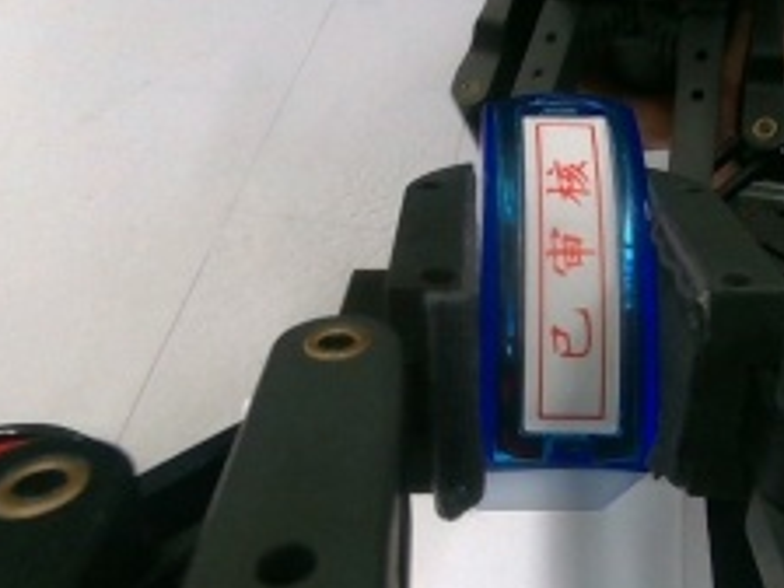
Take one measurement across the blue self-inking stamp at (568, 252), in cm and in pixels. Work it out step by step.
True size: about 6.0 cm
Edge pixels: (568, 96), (568, 505)
Size in the image = 505 - 96 = 409 px
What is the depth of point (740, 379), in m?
0.088
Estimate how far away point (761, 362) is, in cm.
8.7
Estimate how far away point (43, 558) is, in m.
0.053
